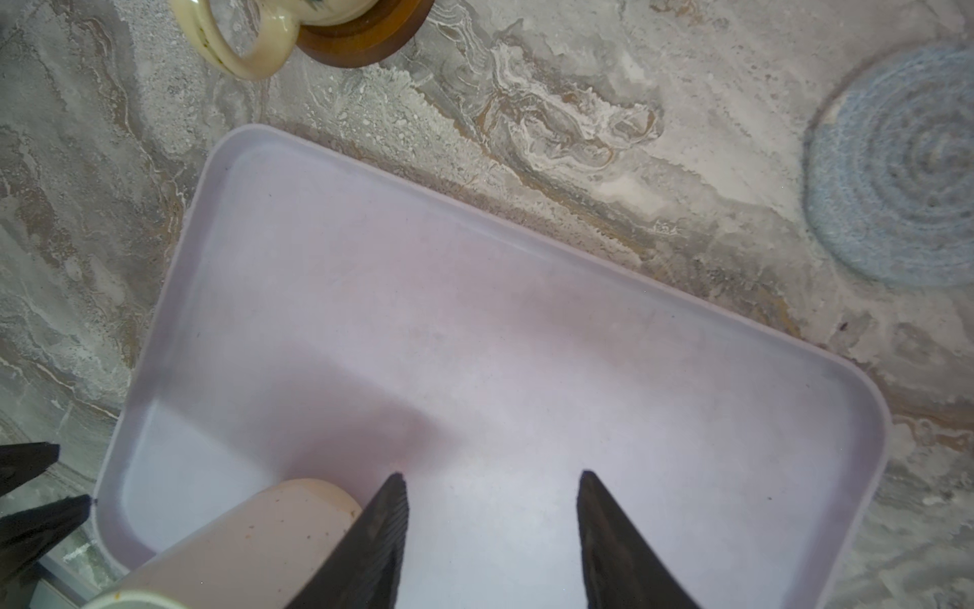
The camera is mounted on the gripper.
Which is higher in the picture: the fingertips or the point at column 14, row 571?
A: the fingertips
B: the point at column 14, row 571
A
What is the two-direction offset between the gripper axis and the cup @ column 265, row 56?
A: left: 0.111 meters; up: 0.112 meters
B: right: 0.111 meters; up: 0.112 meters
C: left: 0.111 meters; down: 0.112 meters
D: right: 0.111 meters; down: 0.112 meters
A
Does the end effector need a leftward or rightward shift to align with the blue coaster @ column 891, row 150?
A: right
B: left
A
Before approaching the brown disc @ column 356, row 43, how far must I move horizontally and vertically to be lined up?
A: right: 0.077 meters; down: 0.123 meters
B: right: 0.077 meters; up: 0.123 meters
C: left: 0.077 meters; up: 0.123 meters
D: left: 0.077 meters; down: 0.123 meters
C
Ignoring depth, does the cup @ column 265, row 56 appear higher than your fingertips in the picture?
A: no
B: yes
B
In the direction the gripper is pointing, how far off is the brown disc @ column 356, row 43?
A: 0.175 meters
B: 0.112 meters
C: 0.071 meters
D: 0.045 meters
A
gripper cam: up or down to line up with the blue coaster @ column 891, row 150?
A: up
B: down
A
